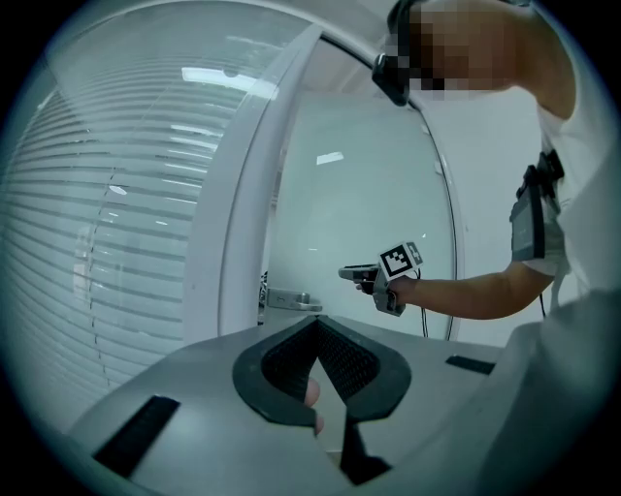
What depth does the camera see point (213, 170) at, in centimetres? Tell me briefly. Answer: It's roughly 14.9 centimeters from the lens.
Between point (332, 143) and point (209, 204), which is at greater depth? Tell me briefly. Answer: The more distant is point (332, 143).
What's the camera's distance to point (235, 326), in centimetres? Tell me briefly. Answer: Point (235, 326) sits about 13.8 centimeters away.
closer one? point (207, 325) / point (301, 296)
Tell me briefly. Answer: Point (207, 325) is the nearer one.
What's the z-distance of point (239, 268) from the camera, in centimetres? Tell me briefly. Answer: The depth is 14.6 centimeters.
